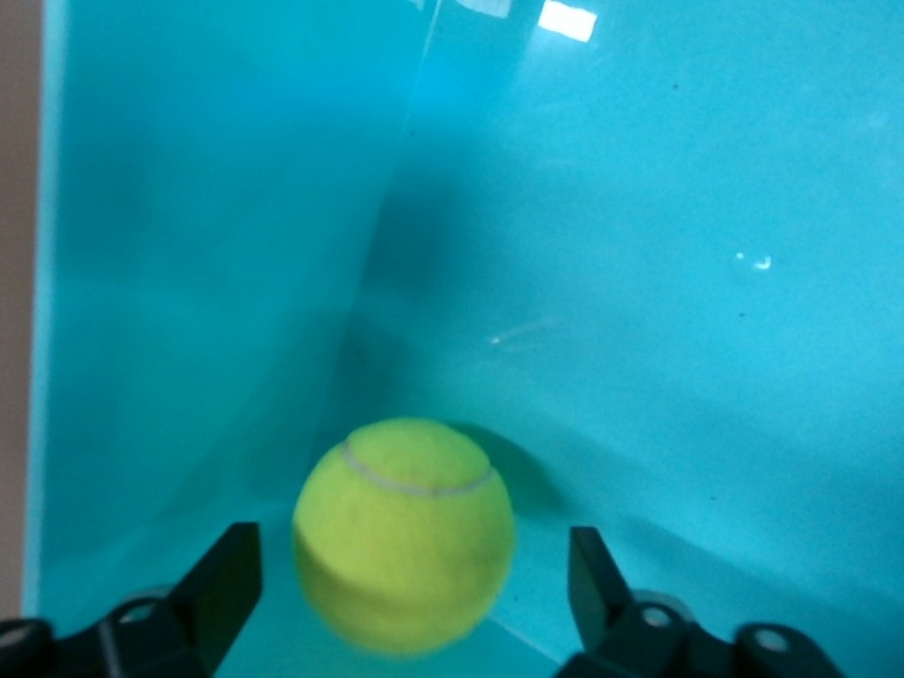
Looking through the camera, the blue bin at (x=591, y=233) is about 0.16 m away.
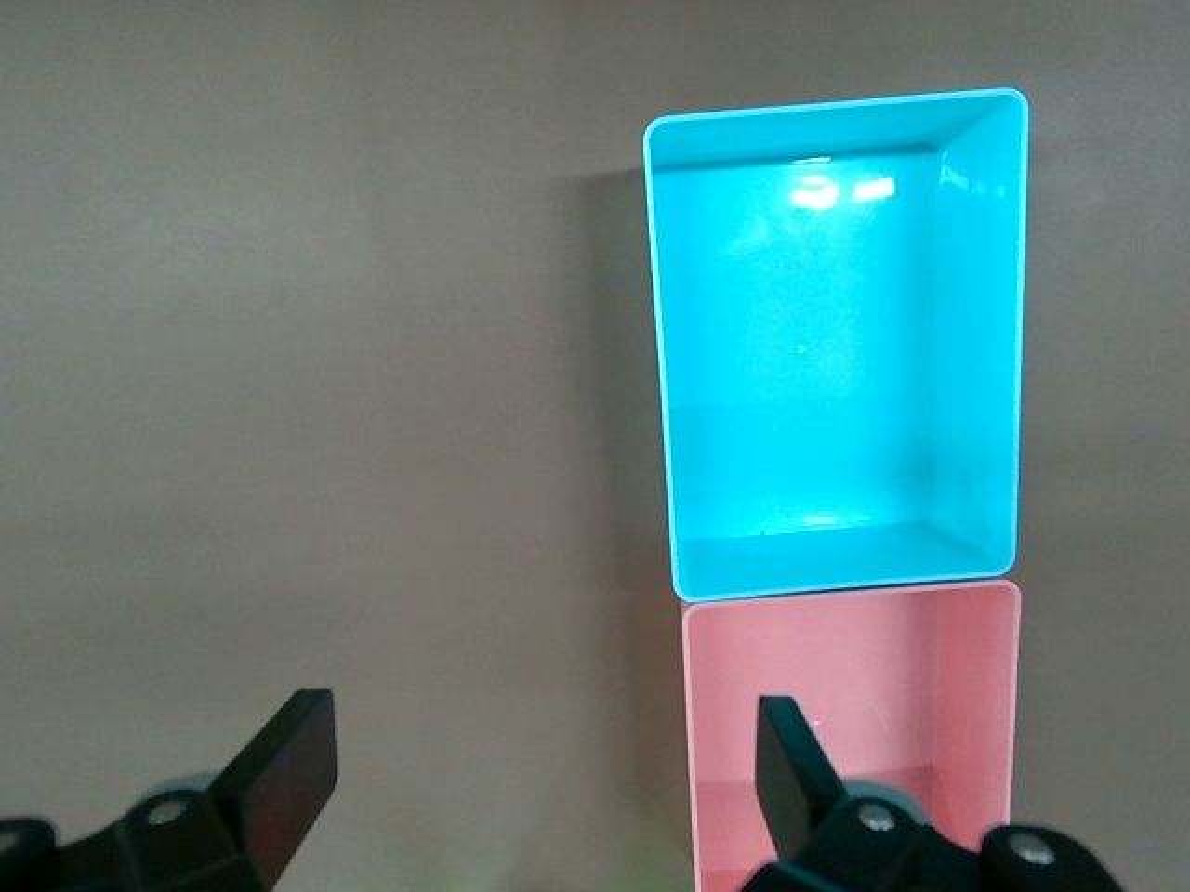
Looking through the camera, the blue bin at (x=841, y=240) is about 0.56 m away.
